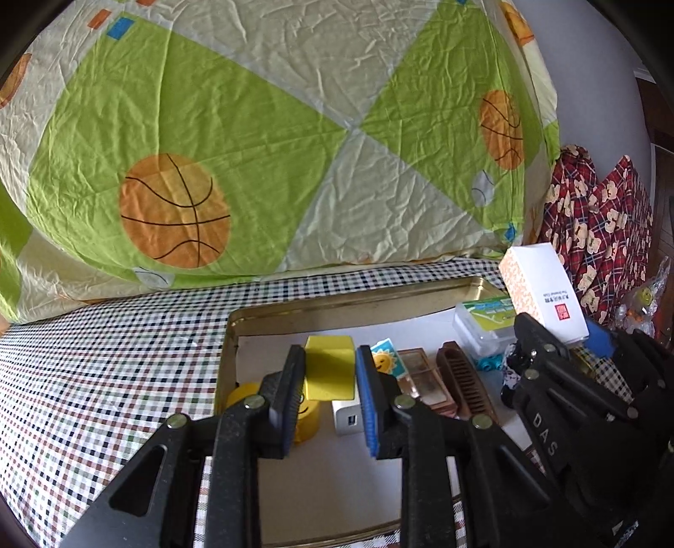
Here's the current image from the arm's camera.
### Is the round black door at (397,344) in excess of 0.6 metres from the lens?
I don't see the round black door anywhere in the frame.

### How far back from the lens is the point at (481,329)? Measure in m.
Approx. 0.176 metres

### Along the viewing direction, how far away is the point at (376,309)? Measure in m.
Approx. 0.263 metres

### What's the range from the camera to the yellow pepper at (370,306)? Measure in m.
I can't answer that: there isn't a yellow pepper in the photo.

### Locate the crumpled green-and-cream basketball-print sheet and estimate the distance from the camera (m).
(261,139), 0.265 metres

